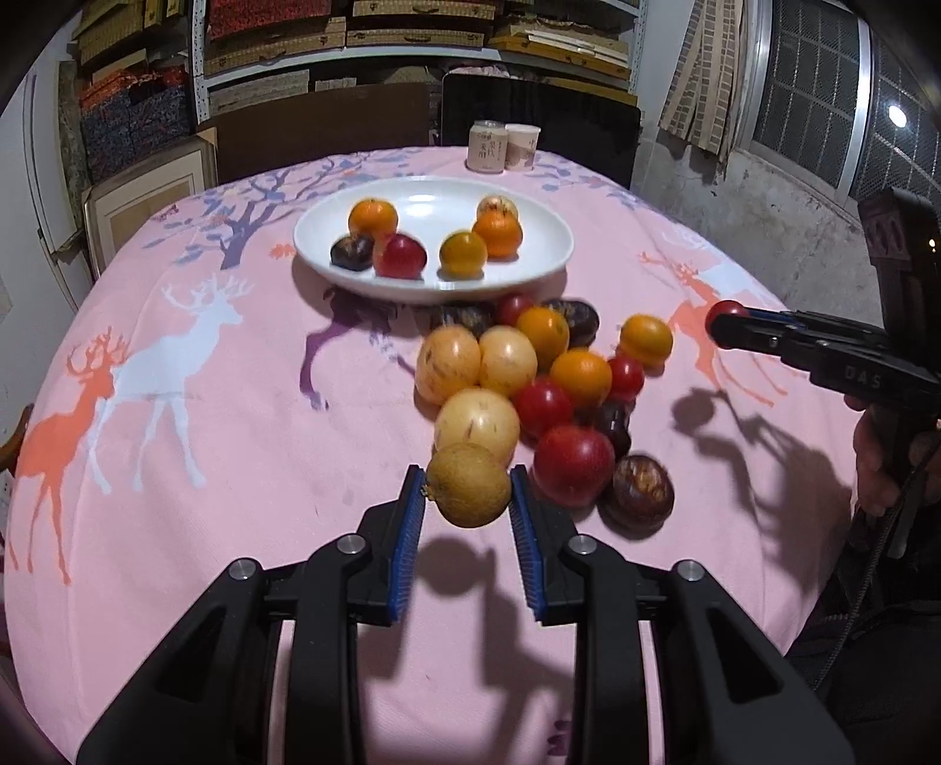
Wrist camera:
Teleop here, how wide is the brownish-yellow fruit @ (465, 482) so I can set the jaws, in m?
0.028 metres

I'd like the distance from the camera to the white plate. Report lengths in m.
0.381 metres

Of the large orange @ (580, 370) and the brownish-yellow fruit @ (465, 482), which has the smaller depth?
the brownish-yellow fruit

